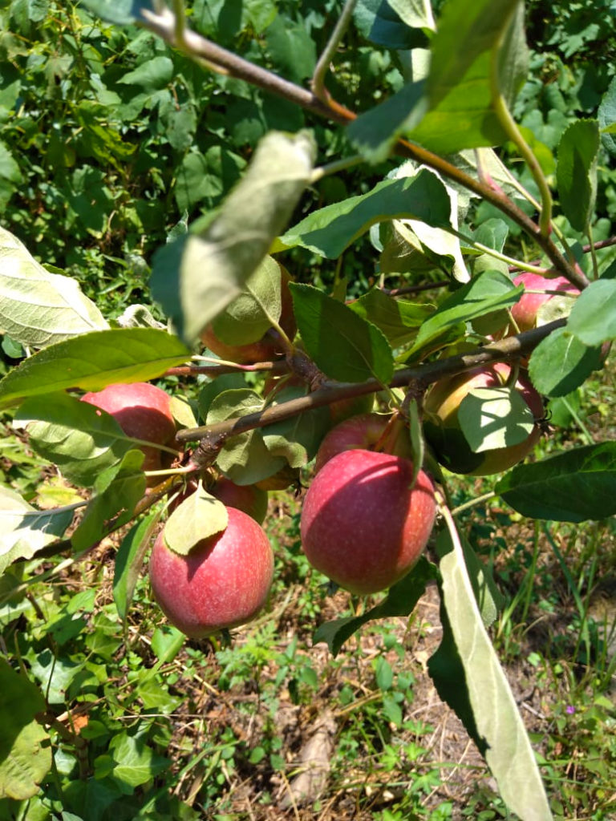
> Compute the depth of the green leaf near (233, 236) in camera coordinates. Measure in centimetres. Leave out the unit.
38.1
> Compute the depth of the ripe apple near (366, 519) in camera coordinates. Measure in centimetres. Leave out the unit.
57.9
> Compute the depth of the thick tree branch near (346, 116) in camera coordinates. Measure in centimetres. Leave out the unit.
47.6
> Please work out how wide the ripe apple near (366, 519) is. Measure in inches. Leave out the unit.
2.8
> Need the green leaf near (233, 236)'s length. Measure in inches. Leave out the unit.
3.3
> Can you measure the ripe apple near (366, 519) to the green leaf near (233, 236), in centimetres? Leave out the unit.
24.1
